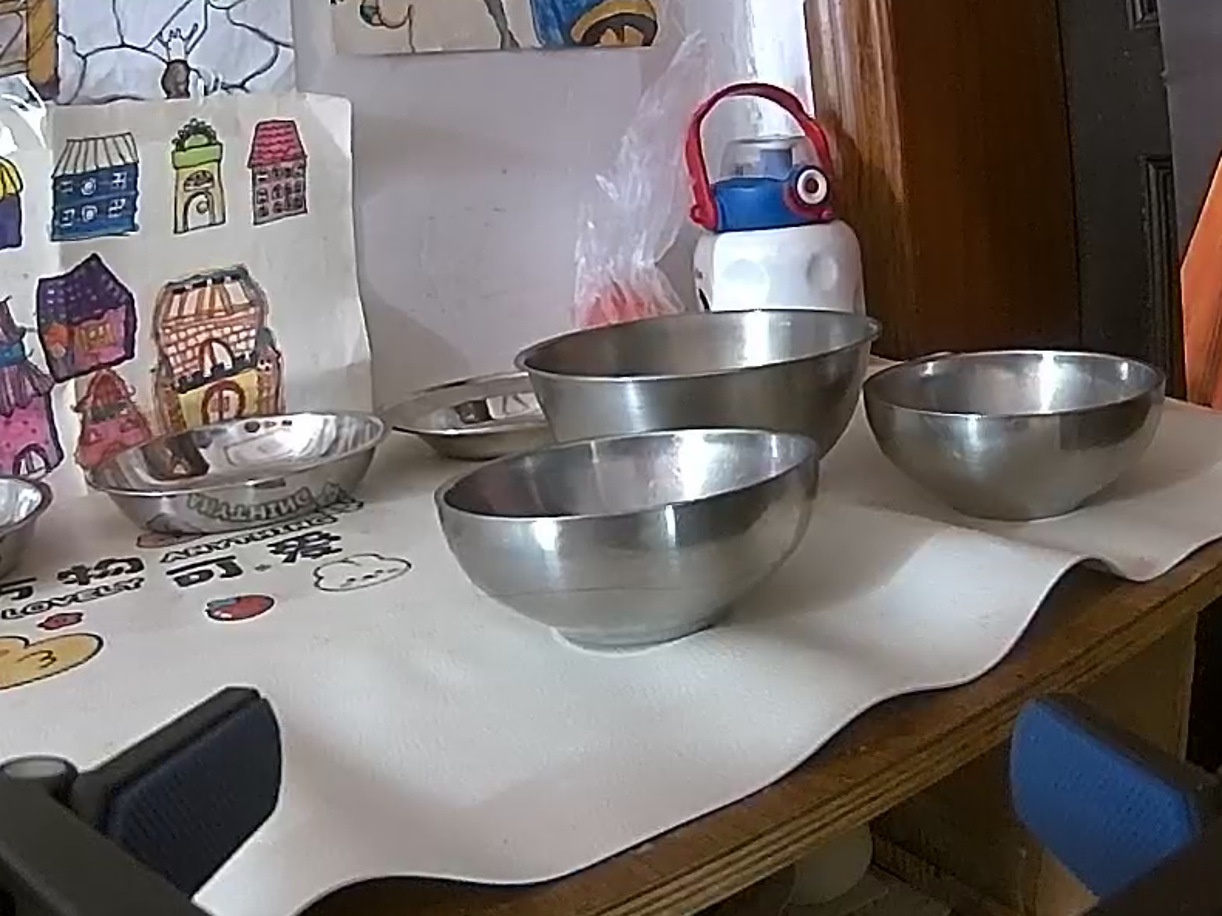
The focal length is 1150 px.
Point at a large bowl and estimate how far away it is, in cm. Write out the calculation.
Position in the image: (611, 538)
Edge pixels: (454, 555), (805, 526)
Span in pixels = sqrt((805 - 454)**2 + (555 - 526)**2) = 352 px
Real span ~ 11.1 cm
Depth = focal length * real span / span in pixels = 1150 * 11.1 / 352 = 36.3 cm
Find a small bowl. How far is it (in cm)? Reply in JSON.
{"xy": [997, 433], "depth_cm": 41.3}
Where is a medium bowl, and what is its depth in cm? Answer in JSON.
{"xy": [224, 490], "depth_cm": 52.4}
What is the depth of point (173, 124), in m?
0.628
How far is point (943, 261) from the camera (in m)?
0.817
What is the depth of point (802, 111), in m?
0.778
